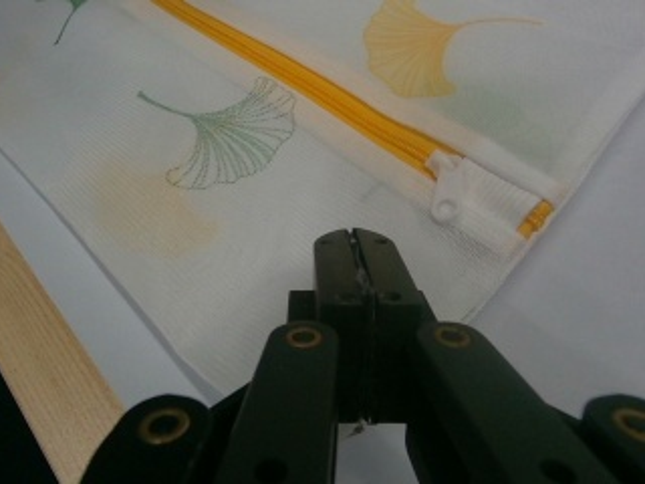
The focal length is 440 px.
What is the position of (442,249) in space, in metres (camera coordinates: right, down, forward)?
(0.033, 0.002, 0.120)

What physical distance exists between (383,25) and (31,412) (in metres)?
0.182

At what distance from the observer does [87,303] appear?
13.4cm

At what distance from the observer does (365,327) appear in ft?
0.242

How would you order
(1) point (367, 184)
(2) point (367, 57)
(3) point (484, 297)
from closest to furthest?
1. (3) point (484, 297)
2. (1) point (367, 184)
3. (2) point (367, 57)

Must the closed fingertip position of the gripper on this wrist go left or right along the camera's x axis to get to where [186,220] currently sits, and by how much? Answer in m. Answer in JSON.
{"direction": "left", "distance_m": 0.050}

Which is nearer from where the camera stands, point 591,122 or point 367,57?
point 591,122

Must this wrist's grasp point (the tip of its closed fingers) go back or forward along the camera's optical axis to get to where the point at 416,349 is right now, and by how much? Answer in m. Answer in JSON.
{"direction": "back", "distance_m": 0.044}

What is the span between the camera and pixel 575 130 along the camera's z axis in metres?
0.132

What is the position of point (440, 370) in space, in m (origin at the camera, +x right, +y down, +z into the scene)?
(0.016, 0.018, 0.061)

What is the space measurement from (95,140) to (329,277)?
0.125 metres

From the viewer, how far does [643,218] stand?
0.390 ft

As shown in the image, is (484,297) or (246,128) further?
(246,128)

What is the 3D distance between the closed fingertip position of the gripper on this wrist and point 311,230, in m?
0.023

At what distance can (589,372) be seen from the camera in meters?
0.105

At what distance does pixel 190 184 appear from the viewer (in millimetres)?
145

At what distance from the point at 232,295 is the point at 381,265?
0.058 m

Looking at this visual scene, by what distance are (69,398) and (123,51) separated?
0.137 meters

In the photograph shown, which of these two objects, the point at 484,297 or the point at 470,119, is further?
the point at 470,119

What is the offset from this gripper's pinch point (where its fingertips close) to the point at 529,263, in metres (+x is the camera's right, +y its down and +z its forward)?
(0.048, -0.001, 0.005)

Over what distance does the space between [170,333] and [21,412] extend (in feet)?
0.217

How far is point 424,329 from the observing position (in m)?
0.071

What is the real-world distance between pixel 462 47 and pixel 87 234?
14.3cm

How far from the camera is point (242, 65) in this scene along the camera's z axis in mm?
166

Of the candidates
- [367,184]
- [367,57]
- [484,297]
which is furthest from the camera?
[367,57]

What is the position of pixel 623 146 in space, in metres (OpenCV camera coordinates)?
(0.088, -0.028, 0.129)

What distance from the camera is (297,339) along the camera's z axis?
6.9cm
